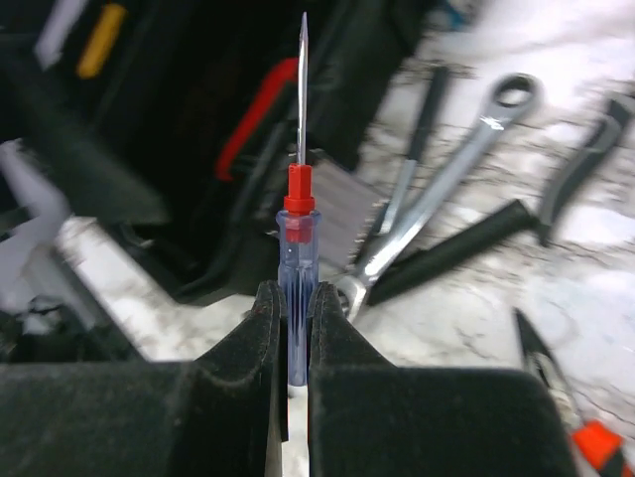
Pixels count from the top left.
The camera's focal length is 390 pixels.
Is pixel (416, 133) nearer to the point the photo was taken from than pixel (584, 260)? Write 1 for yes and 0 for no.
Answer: 0
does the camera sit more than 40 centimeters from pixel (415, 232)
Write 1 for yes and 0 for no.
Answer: 0
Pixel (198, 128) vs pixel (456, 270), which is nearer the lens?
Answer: Of pixel (198, 128) and pixel (456, 270), nearest the camera position is pixel (456, 270).
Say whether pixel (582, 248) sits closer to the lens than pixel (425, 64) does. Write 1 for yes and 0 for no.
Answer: 1
